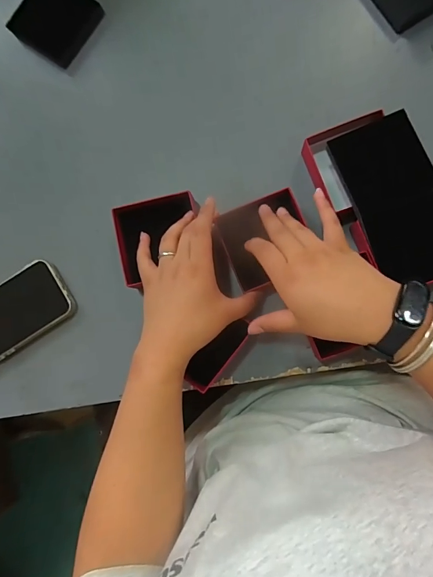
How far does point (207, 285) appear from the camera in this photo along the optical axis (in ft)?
1.084

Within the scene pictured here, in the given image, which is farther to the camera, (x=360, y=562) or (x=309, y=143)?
(x=309, y=143)

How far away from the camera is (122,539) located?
30.1 cm

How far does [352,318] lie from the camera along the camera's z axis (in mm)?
270

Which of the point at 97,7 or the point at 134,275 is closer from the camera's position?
the point at 134,275

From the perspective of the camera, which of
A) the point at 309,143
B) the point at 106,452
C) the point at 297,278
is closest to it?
the point at 297,278

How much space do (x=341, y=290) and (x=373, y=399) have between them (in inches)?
6.89

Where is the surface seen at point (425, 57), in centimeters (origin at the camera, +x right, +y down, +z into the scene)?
(23.9, -26.3, 39.4)

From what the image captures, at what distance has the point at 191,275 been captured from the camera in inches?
12.98

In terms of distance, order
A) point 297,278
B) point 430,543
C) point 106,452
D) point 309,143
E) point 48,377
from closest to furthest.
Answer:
point 430,543, point 297,278, point 106,452, point 309,143, point 48,377

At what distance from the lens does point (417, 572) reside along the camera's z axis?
6.87 inches

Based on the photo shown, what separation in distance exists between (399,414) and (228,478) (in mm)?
189

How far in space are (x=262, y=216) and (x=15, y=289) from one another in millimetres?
323

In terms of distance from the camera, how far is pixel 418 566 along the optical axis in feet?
0.577

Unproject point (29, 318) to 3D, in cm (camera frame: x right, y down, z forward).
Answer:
(-24.0, 3.9, 47.0)

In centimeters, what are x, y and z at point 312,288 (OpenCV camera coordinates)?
(7.9, 0.0, 28.5)

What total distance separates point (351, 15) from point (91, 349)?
19.96 inches

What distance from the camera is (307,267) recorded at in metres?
0.294

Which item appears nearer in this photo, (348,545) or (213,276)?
(348,545)

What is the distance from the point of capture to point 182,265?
34.0 centimetres

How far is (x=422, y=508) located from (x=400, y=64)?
44.7 cm

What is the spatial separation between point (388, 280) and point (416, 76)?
11.08 inches

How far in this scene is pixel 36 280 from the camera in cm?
46.9
